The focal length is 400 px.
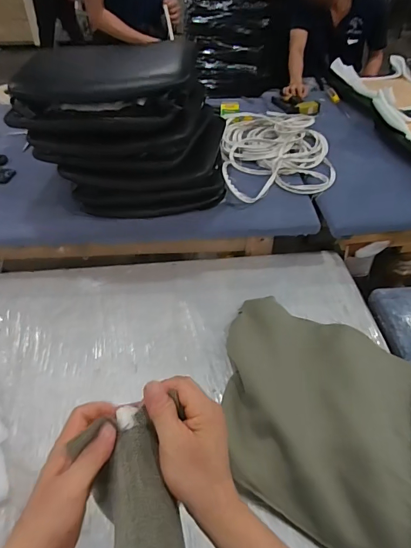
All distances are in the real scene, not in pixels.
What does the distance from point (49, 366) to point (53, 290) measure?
0.244 meters

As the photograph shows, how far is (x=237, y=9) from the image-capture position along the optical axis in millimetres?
2379

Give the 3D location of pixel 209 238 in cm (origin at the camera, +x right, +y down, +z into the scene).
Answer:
(1.3, -11.0, 121.5)

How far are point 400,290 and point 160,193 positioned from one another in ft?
2.281

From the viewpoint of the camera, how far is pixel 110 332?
1011 millimetres

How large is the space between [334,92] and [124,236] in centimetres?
107.9

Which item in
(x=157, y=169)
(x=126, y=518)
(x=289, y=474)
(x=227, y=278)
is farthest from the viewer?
(x=227, y=278)

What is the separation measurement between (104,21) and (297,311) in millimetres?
1381

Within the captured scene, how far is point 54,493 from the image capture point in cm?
35.6

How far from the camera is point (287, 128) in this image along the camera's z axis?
1.395 m

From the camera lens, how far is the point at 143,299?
109.6cm

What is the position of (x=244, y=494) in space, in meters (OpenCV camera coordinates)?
(0.072, 0.410, 0.733)

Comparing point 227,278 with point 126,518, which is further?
point 227,278

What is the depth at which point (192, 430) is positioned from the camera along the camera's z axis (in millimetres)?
378

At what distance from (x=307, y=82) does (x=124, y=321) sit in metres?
1.545

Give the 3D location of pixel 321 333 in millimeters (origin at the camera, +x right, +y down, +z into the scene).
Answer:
(264, 137, 901)

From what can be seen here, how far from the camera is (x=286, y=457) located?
746 millimetres

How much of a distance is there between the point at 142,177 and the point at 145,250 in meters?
0.271

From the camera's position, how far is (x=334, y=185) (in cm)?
120.9

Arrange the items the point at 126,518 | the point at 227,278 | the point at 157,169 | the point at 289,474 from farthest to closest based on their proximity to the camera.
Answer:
the point at 227,278
the point at 157,169
the point at 289,474
the point at 126,518

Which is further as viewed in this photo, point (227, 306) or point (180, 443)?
point (227, 306)

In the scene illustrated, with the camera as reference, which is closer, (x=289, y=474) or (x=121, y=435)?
(x=121, y=435)

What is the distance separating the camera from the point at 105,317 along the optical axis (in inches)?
41.33
